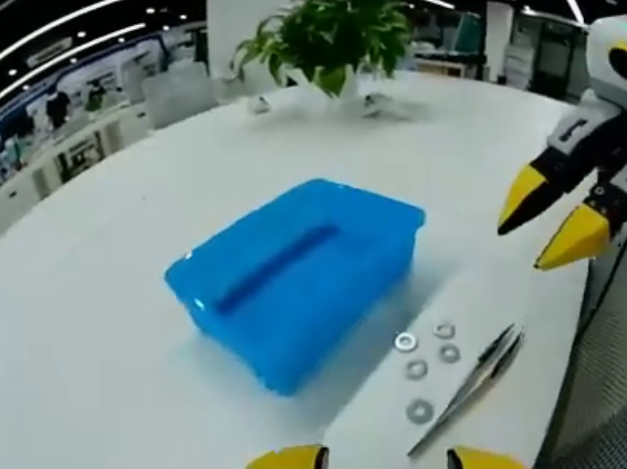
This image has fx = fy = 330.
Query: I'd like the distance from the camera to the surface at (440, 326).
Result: 21.2 cm.
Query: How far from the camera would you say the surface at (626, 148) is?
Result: 13.9 cm.
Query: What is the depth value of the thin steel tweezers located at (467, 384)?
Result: 16.9 cm.
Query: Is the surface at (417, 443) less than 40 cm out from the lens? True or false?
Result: True.
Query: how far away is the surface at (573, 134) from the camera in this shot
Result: 15.5 cm.
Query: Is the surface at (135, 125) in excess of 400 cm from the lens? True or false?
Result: False.
